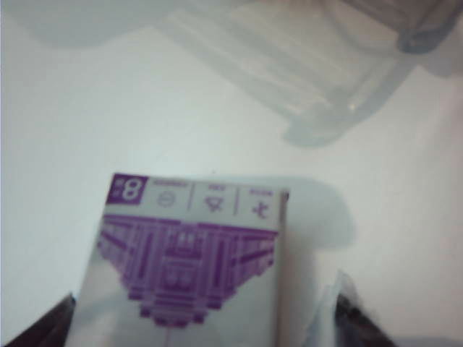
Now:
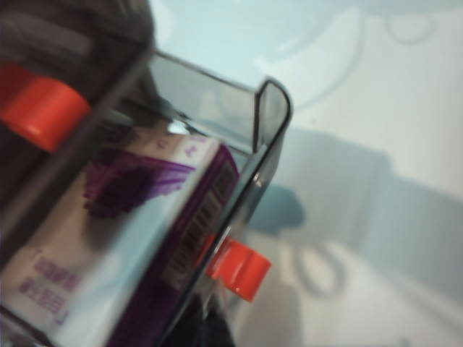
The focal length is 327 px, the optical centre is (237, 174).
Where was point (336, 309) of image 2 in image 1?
out of view
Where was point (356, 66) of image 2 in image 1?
out of view
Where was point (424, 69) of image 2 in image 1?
out of view
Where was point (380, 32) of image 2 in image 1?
out of view
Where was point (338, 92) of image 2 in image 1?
out of view
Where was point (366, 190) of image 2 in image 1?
out of view
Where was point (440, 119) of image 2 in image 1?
out of view
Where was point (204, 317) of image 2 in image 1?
on the gripper
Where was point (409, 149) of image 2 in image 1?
out of view
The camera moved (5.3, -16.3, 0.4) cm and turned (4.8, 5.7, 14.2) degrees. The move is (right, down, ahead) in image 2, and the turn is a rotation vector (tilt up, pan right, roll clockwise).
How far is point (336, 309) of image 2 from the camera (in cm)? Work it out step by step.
In image 1: out of view, so can't triangulate
Depth by eye ≈ 17.9 cm
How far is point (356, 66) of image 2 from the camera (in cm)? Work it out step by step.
In image 1: out of view, so can't triangulate
Depth by eye ≈ 26.4 cm
